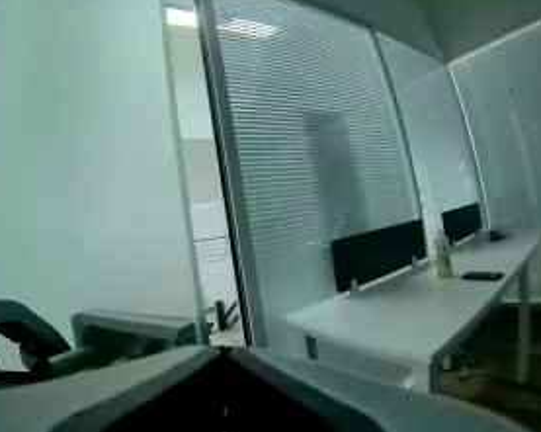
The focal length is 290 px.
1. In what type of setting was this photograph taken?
An office-like room
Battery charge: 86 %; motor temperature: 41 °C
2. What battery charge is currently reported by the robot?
The reported battery charge is 86 %.
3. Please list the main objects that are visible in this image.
Desk, bottle, dark panels, blinds, flat dark object
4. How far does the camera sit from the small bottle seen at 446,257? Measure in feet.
4.1
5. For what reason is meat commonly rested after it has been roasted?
Meat is rested so that it retains more of its juices when it is carved.
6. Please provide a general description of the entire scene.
The image shows a room with a long white table standing beside a glass partition fitted with blinds. Dark panels are mounted along the edge of the table, and a bottle and a flat dark object rest on its surface. A pale wall occupies the left side, and parts of dark and grey equipment appear in the foreground.
